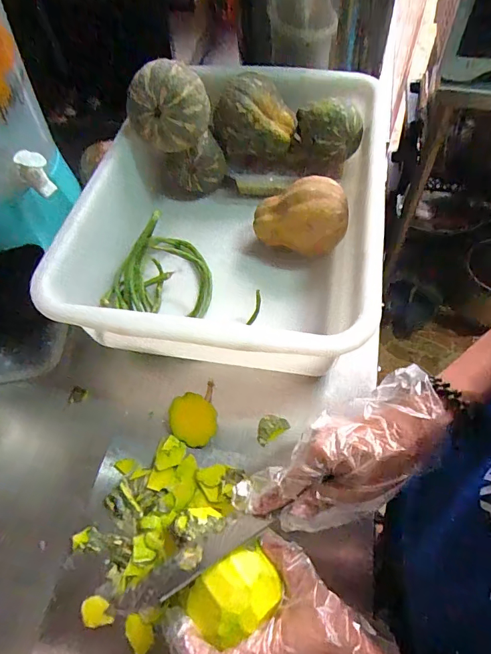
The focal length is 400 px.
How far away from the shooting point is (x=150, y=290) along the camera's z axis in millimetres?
554

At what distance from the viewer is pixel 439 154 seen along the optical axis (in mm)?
1182

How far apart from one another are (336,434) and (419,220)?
1.264m

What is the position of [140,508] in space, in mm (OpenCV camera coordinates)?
(-108, 187, 416)

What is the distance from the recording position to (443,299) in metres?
1.409

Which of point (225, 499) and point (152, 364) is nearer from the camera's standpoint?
point (225, 499)

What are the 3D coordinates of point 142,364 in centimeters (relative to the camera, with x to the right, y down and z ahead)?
(-12.9, 4.6, 50.6)

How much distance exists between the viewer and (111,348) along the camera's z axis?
1.676 ft

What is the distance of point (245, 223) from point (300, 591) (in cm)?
48.8

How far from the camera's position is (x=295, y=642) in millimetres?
285

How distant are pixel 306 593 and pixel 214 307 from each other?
33.9cm

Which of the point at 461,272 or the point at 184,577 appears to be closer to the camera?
the point at 184,577

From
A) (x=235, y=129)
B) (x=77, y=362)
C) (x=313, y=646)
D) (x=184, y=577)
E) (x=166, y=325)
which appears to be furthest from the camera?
(x=235, y=129)

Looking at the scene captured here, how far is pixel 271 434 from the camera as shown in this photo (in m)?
0.459

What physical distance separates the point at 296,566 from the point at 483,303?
1348mm

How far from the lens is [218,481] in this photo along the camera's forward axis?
0.424m

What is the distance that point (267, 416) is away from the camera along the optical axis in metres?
0.470

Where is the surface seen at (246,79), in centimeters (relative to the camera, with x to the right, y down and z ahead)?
(0.1, -34.4, 56.0)

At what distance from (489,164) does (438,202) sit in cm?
17.8

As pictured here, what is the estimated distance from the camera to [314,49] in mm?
711

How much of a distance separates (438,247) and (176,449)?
1252 millimetres

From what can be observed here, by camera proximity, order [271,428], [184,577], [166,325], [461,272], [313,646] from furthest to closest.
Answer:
[461,272], [271,428], [166,325], [184,577], [313,646]

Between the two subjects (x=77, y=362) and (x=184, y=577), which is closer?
(x=184, y=577)
